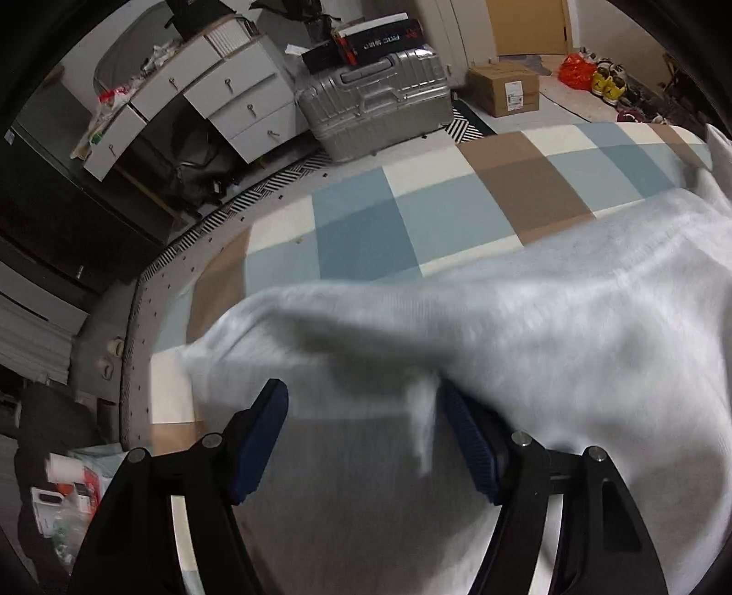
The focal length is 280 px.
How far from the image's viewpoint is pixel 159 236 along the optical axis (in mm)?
1139

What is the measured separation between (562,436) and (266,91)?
110.8 cm

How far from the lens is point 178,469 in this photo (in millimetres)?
58

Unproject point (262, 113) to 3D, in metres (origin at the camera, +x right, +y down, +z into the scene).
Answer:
(-0.371, -0.667, 0.818)

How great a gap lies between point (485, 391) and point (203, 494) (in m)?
0.097

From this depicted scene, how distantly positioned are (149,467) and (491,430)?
10.6 cm

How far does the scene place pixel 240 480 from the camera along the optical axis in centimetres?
5.8

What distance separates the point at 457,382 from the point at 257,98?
42.22 inches

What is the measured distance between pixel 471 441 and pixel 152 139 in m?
1.330

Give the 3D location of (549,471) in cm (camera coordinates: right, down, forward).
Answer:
(4.8, 4.5, 5.2)

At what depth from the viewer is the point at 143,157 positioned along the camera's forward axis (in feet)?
2.663

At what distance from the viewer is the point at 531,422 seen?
0.089 m

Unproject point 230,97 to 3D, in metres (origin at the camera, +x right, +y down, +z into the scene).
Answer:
(-0.475, -0.714, 0.731)

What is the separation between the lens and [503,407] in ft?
0.299

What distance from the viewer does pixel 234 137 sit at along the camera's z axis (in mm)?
867

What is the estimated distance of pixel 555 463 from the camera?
6.0 cm

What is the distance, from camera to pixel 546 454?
58mm

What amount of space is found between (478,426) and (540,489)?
0.032 m
